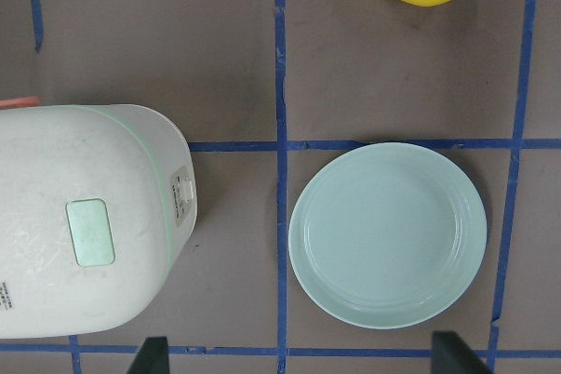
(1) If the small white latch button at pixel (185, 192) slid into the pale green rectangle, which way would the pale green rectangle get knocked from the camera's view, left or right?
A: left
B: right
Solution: A
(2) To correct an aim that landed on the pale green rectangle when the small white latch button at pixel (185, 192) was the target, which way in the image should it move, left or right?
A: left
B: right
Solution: B
